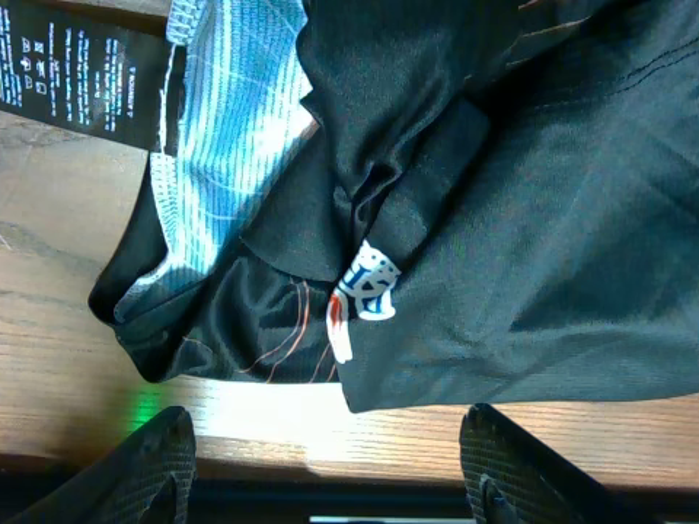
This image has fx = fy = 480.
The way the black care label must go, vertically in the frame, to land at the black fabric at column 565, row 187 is down.
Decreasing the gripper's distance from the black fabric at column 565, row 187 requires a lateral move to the right.
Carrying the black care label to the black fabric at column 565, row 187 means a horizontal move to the right in the frame.
